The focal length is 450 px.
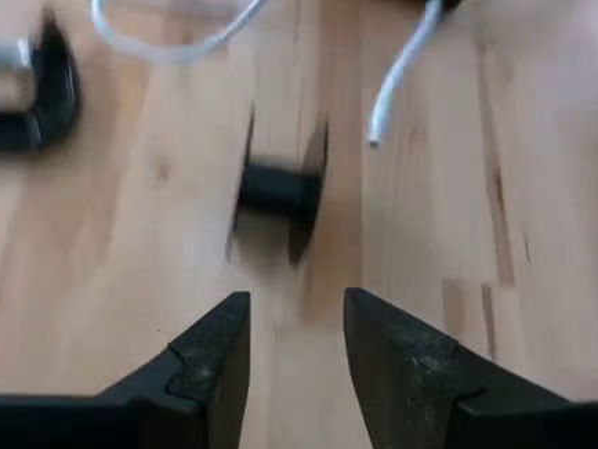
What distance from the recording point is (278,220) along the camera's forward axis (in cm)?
22.5

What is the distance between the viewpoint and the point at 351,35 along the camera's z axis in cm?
31.1

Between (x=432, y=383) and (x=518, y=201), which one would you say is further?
(x=518, y=201)

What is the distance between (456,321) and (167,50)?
0.23 m

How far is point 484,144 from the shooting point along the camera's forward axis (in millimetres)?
294

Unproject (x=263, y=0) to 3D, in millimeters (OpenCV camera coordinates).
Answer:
(-25, -154, 307)

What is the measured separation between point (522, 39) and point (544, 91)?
1.90 inches

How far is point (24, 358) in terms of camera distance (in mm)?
187

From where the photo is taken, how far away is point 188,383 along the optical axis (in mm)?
60

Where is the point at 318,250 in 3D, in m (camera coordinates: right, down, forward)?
(0.010, 0.014, 0.240)

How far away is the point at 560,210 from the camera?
0.28 m

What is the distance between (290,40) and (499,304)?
205 mm

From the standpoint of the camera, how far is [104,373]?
193 mm

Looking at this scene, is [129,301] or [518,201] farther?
[518,201]

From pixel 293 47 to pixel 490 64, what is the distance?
14.0 cm

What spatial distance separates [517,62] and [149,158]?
264 mm

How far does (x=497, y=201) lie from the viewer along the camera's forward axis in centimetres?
27.8

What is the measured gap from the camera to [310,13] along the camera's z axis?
0.31m

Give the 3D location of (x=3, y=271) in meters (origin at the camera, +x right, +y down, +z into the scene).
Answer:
(-0.142, 0.023, 0.200)

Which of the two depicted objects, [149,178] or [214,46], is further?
[214,46]

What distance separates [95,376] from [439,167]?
0.22 metres

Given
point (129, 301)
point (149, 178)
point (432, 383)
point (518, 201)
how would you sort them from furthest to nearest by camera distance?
point (518, 201), point (149, 178), point (129, 301), point (432, 383)

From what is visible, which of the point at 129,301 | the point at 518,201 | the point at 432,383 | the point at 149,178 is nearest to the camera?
the point at 432,383
